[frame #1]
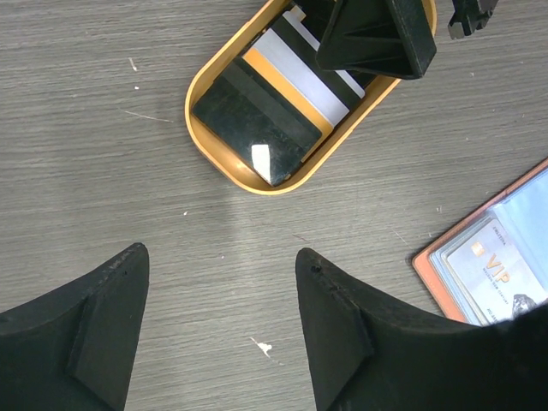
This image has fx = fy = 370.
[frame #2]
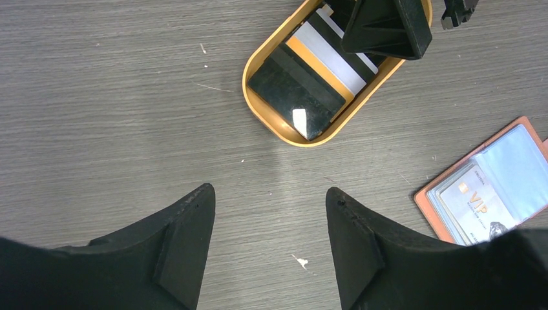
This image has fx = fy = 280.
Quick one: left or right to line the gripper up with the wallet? right
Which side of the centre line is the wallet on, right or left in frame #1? right
